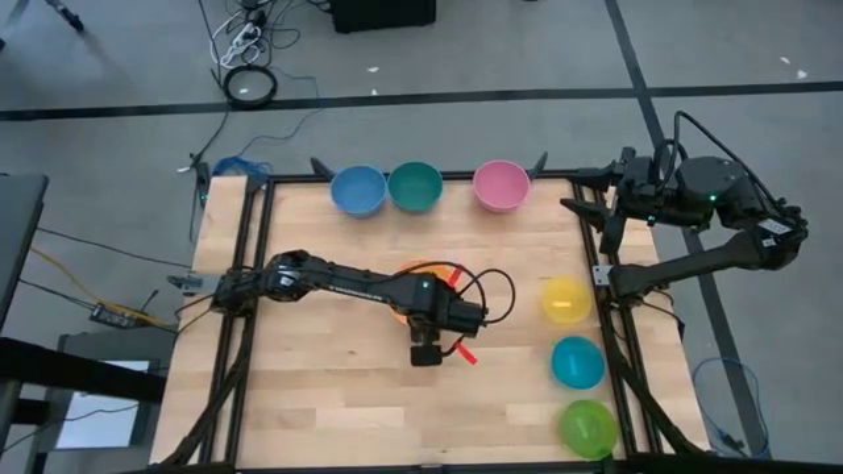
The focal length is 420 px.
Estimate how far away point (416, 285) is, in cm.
67.5
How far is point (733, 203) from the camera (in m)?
0.579
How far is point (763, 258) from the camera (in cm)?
76.2
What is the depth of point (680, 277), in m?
0.861
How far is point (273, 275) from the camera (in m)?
0.722
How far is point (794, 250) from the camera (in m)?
0.722
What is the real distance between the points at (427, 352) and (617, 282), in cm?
45.2
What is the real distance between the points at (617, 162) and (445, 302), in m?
0.362
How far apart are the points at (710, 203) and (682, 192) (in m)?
0.036
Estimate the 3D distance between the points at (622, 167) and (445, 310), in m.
0.369
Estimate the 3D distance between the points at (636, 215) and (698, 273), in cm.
32.0
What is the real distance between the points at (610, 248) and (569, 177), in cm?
14.4
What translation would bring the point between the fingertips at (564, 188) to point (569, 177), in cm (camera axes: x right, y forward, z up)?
1.1, 0.6, 2.1
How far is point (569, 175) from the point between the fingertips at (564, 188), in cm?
2.5
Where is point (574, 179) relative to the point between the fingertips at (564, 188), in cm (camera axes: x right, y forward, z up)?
2.0, 0.7, 1.6
